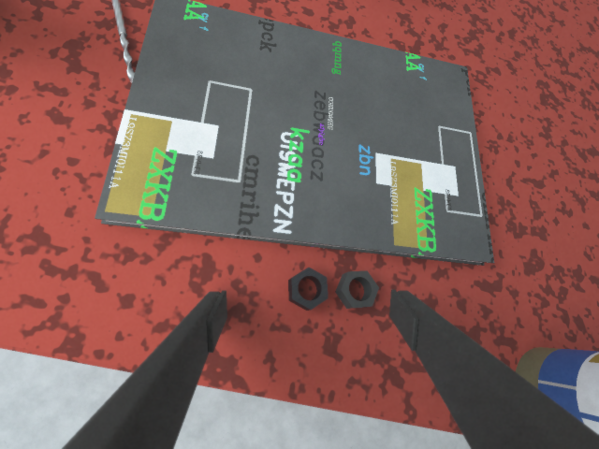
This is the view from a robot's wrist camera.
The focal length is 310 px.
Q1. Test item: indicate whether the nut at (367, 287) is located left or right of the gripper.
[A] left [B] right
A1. B

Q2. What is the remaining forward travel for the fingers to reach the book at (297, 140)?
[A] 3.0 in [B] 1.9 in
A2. B

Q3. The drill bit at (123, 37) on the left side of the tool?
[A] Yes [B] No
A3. A

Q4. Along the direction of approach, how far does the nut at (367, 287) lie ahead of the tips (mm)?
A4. 17 mm

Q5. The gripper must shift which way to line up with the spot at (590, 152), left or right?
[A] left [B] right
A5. B

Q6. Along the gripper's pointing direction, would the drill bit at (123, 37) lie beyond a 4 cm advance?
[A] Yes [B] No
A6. A

